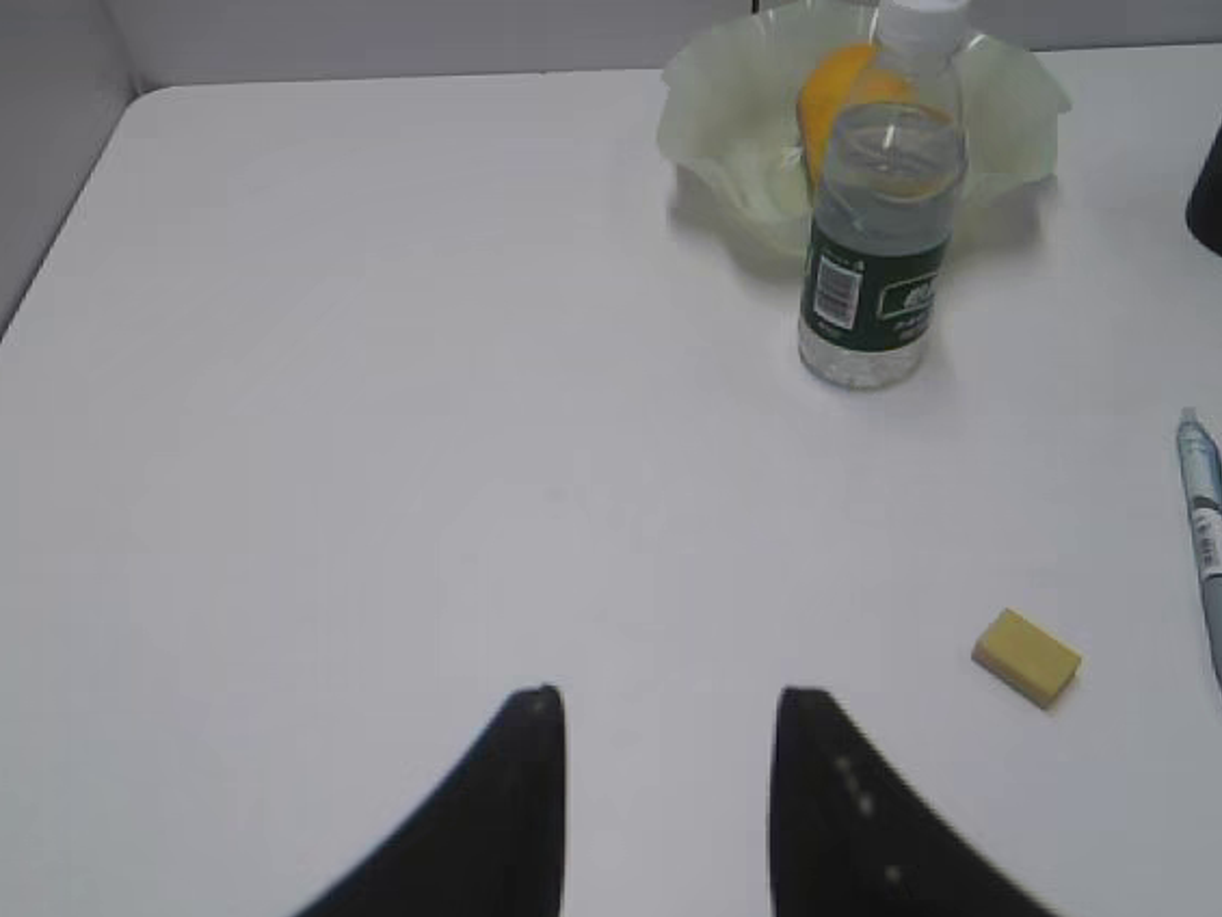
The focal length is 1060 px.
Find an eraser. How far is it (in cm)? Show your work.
Location: (1028, 658)
Opposite edges: (1008, 683), (1045, 633)
Span in pixels = √((1045 − 1008)² + (683 − 633)²) = 62 px
Actual span ≈ 2.3 cm
Distance from the camera = focal length × actual span ÷ span in pixels = 1060 × 2.3 ÷ 62 = 39.3 cm
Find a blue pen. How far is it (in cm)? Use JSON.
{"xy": [1210, 556], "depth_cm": 41.5}
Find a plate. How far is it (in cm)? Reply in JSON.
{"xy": [716, 130], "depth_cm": 59.2}
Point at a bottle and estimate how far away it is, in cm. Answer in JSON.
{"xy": [883, 238], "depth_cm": 42.8}
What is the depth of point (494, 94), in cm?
67.1
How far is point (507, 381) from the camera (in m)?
0.502
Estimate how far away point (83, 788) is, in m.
0.374
